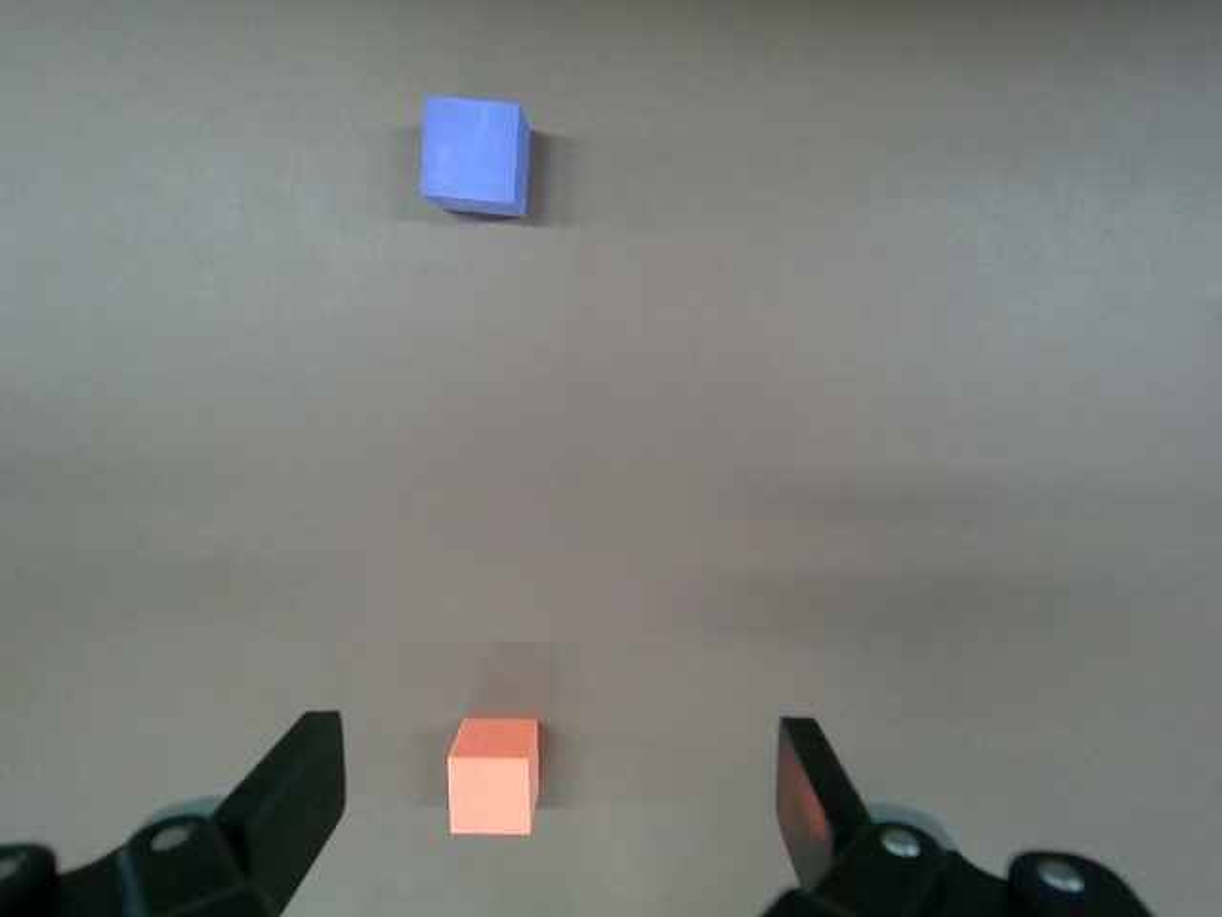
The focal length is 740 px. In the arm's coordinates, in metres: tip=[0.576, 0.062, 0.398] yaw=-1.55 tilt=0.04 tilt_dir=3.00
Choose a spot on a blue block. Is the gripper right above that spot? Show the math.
Blue block: at (478, 142)
Where the gripper would land: (599, 458)
Error right in the picture ≈ -0.074 m
Error up in the picture ≈ 0.215 m
Picture right, in the arm's axes = (cos(yaw), sin(yaw)) = (cos(-1.55), sin(-1.55)) = (0.021, -1.000)
Picture up, in the arm's axes = (-sin(yaw), cos(yaw)) = (1.000, 0.021)
Move = error right × picture right + error up × picture up = -0.074 × (0.021, -1.000) + 0.215 × (1.000, 0.021) = (0.213, 0.079) m
Target = tip + move = (0.576, 0.062) + (0.213, 0.079) = (0.789, 0.141) m
Distance to move = √(0.213² + 0.079²) = 0.227 m
Lined up (within 0.02 m)? 0.227 ≥ 0.02, so no
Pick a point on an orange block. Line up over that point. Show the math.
Orange block: at (493, 755)
Where the gripper would land: (599, 458)
Error right in the picture ≈ -0.081 m
Error up in the picture ≈ -0.214 m
Picture right, in the arm's axes = (cos(yaw), sin(yaw)) = (cos(-1.55), sin(-1.55)) = (0.021, -1.000)
Picture up, in the arm's axes = (-sin(yaw), cos(yaw)) = (1.000, 0.021)
Move = error right × picture right + error up × picture up = -0.081 × (0.021, -1.000) + (-0.214) × (1.000, 0.021) = (-0.216, 0.077) m
Target = tip + move = (0.576, 0.062) + (-0.216, 0.077) = (0.360, 0.139) m
Distance to move = √((-0.216)² + 0.077²) = 0.229 m
Already lined up (within 0.02 m)? 0.229 ≥ 0.02, so no
